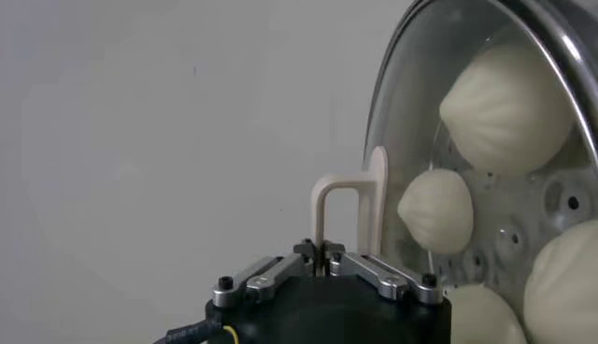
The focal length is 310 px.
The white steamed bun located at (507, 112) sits 159 mm from the camera.
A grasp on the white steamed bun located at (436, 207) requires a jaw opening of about 58 mm.
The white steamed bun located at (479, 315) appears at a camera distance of 205 mm.
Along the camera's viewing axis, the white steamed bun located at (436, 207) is 254 mm out.
